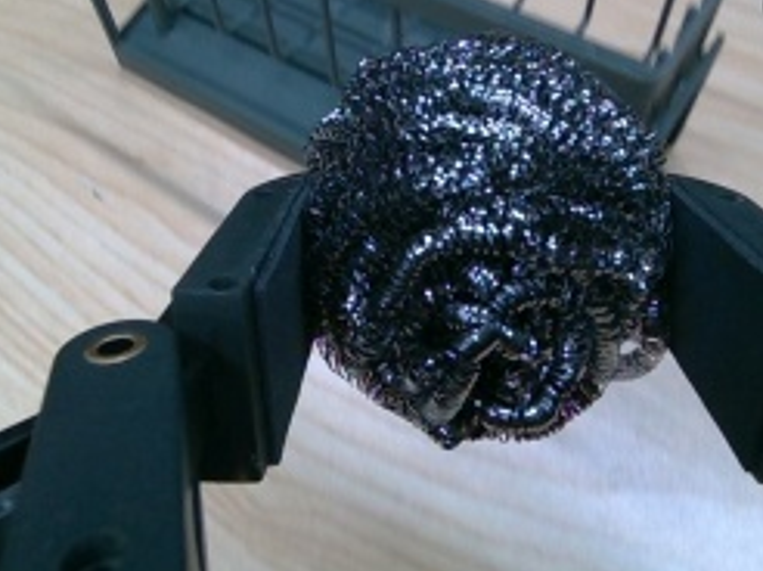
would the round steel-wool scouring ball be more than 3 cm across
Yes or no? Yes
